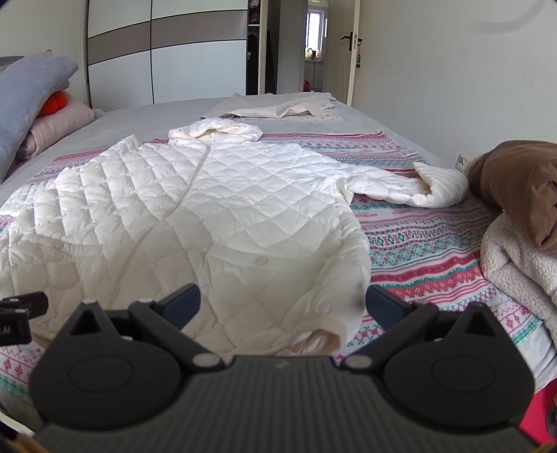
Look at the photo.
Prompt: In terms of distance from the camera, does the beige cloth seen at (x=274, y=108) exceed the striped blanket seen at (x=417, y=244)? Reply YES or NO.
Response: YES

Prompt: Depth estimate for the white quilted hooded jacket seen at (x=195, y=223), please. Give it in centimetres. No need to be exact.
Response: The white quilted hooded jacket seen at (x=195, y=223) sits about 30 centimetres away.

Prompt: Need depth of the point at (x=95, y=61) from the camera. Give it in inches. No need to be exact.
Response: Somewhere near 62 inches.

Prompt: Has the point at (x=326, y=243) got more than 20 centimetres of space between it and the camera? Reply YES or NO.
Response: YES

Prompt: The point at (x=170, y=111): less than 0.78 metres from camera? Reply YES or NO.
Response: NO

